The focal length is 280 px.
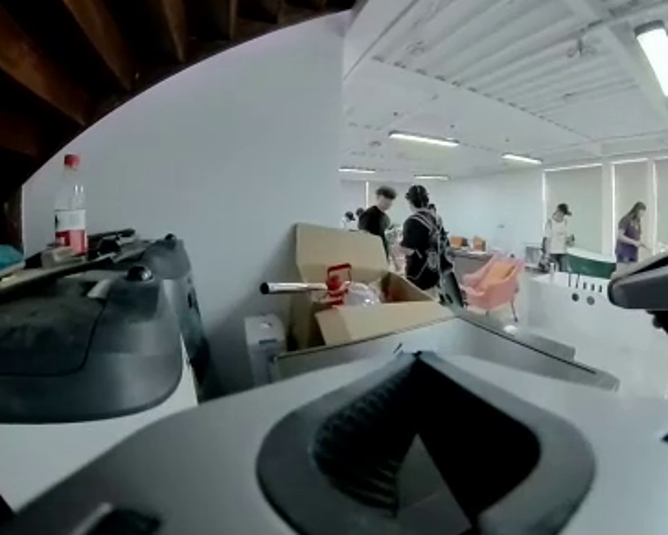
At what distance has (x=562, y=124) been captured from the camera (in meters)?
2.91

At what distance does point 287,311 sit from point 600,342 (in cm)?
338.7

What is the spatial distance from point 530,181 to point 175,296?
257.20 inches

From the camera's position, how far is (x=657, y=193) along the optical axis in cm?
281.2

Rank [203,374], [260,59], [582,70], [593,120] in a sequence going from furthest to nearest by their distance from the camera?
[593,120] > [582,70] > [260,59] > [203,374]

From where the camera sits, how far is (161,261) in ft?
3.10

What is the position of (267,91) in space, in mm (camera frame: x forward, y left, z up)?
(1380, 413, 951)

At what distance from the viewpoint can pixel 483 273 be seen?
3.67m

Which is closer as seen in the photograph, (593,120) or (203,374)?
(203,374)

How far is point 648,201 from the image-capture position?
2.99 m

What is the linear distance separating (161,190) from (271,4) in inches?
42.53

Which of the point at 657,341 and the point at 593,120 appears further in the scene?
the point at 593,120

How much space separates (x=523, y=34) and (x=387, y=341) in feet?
7.92

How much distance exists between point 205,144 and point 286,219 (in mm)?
589

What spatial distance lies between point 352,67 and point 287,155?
110.9 centimetres

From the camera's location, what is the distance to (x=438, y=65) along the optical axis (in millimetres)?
2078

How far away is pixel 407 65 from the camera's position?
2165 mm

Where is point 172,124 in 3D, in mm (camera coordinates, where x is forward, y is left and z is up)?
(1255, 849, 672)

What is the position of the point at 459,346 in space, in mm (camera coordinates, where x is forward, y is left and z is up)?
(665, -311, -215)

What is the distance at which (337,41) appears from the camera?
4.765 feet

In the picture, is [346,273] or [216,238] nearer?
[346,273]

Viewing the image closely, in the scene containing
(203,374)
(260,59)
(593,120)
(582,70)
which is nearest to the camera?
(203,374)

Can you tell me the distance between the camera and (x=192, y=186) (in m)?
1.37
